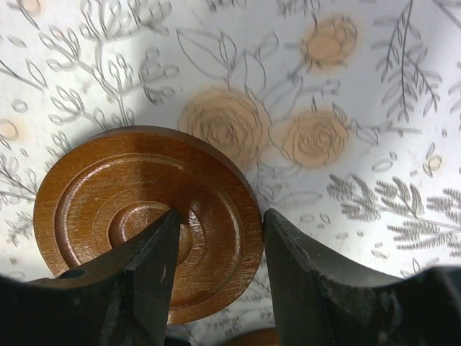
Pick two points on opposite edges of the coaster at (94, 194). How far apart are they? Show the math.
Actual span ≈ 10.7 cm
Opposite edges: (48, 172), (259, 264)
Span in pixels = √((259 − 48)² + (264 − 172)²) = 230 px
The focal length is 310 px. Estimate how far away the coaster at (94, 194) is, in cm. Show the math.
Depth = focal length × actual span ÷ span in pixels = 310 × 10.7 ÷ 230 = 14.4 cm
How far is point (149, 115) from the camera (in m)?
0.13
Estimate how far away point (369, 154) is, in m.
0.14
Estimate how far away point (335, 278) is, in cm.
6.5
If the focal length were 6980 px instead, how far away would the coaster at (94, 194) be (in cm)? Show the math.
Depth = focal length × actual span ÷ span in pixels = 6980 × 10.7 ÷ 230 = 324.7 cm
